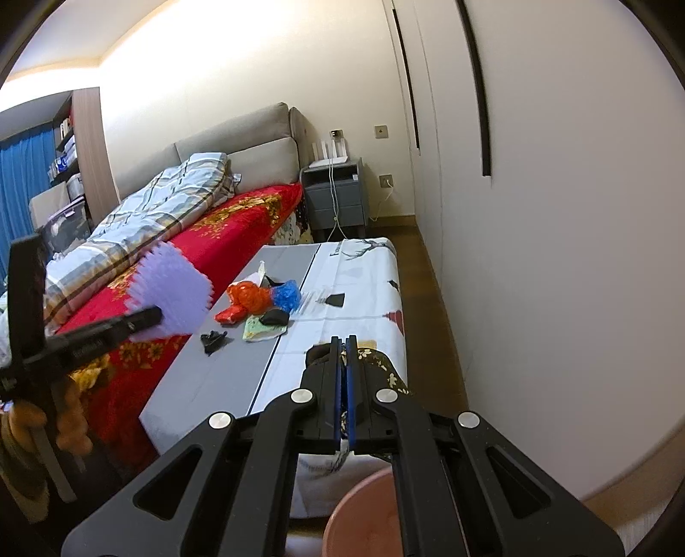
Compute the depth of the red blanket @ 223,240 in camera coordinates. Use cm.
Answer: 79.3 centimeters
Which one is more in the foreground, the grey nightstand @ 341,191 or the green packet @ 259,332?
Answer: The green packet
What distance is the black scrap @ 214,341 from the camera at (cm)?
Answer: 50.7 centimeters
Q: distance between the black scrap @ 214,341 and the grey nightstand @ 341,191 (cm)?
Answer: 112.7 centimeters
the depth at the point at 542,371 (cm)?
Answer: 24.8 centimeters
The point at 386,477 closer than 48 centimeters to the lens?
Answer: Yep
